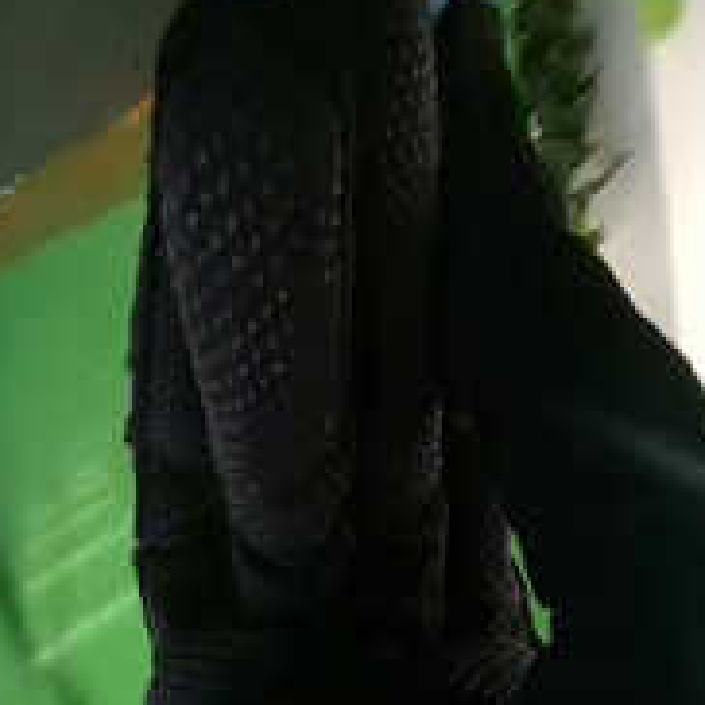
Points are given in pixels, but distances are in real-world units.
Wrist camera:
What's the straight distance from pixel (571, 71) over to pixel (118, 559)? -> 2.786 meters
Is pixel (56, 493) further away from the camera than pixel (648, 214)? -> nope
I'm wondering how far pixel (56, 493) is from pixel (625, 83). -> 3.002 meters
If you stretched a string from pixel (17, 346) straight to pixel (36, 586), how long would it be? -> 0.367 meters
